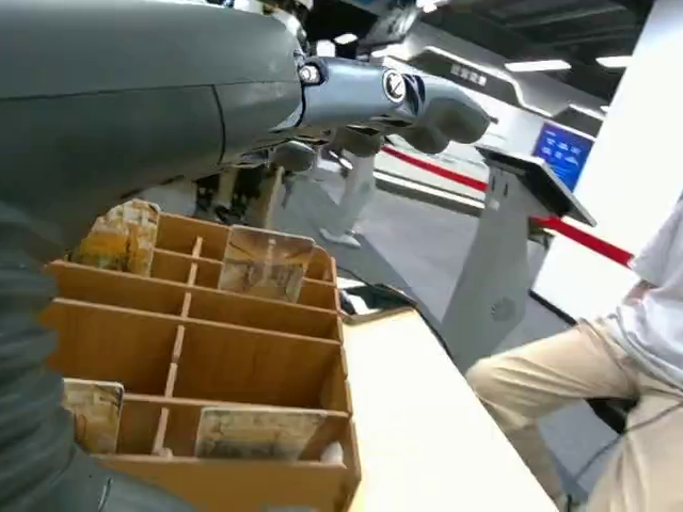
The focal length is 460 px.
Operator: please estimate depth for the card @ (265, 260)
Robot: 27 cm
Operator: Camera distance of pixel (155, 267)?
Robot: 26 cm
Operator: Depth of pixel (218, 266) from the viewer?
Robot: 27 cm
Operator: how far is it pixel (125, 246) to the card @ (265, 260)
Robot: 7 cm
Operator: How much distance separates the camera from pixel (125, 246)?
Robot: 25 cm
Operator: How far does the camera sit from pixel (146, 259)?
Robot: 25 cm
